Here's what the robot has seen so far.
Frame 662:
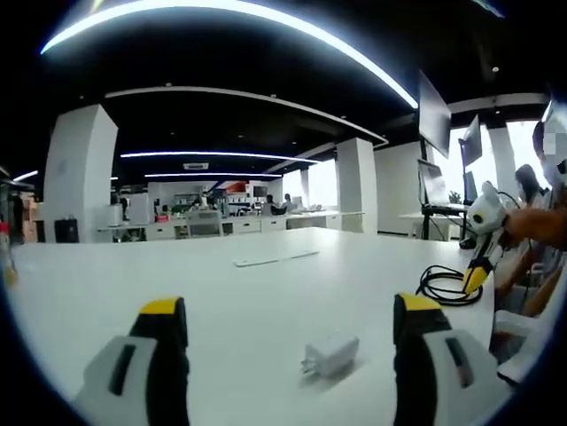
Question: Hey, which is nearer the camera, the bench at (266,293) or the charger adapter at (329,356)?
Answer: Going with the charger adapter.

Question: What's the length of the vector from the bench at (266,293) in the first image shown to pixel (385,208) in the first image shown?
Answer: Somewhere around 209.0 inches.

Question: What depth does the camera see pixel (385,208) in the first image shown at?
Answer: Close to 190.0 inches.

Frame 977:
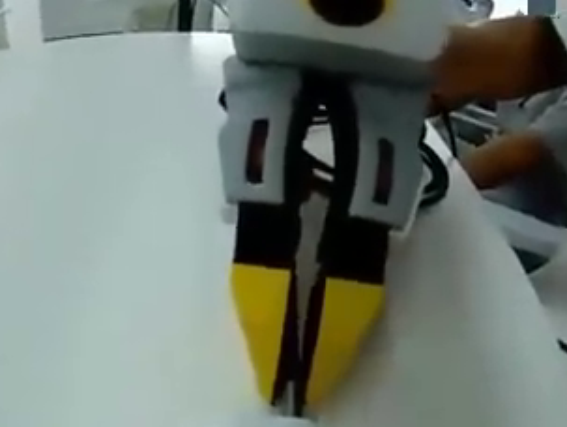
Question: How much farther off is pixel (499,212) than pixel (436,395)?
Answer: Roughly 12.4 inches farther from the camera.

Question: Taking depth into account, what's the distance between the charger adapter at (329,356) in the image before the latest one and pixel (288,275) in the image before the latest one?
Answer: roughly 12.4 inches

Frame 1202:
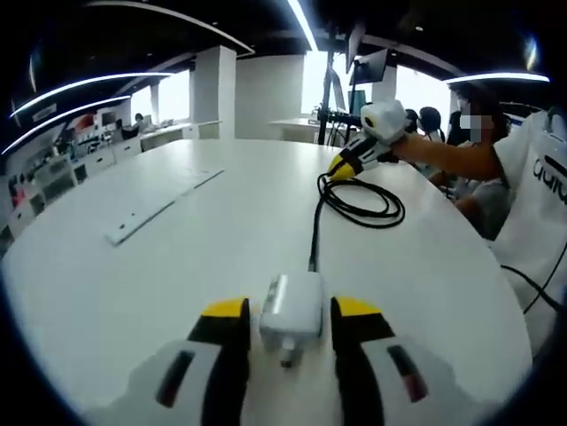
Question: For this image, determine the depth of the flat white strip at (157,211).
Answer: I'd estimate 9.5 inches.

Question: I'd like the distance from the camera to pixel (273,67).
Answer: 148.6 inches.

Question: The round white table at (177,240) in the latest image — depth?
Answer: The depth is 7.6 inches.

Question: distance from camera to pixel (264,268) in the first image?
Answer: Looks like 19.4 inches.

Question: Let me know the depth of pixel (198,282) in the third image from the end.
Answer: I'd estimate 14.9 inches.

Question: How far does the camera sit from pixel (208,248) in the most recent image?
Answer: About 7.4 inches from the camera.

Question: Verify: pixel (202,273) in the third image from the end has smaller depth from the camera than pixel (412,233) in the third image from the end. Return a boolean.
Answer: true

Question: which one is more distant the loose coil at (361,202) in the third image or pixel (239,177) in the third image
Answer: Pixel (239,177) in the third image sits farther back.

